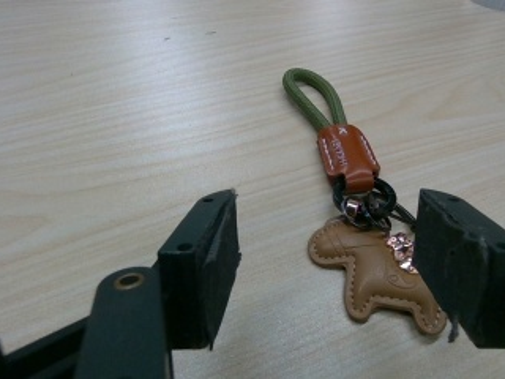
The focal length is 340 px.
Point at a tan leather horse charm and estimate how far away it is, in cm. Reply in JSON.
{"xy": [349, 248], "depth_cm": 13.1}
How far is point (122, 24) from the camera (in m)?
0.27
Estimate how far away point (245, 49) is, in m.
0.25
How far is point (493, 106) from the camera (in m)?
0.21
